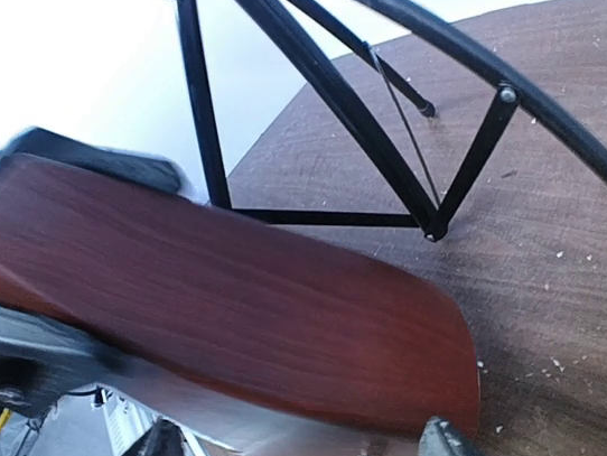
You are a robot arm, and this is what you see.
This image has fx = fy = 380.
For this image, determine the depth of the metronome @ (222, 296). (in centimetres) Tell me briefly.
Around 10.5 cm.
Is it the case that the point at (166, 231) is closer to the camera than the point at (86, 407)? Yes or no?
yes
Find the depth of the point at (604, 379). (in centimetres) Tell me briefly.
Somewhere near 15.0 cm.
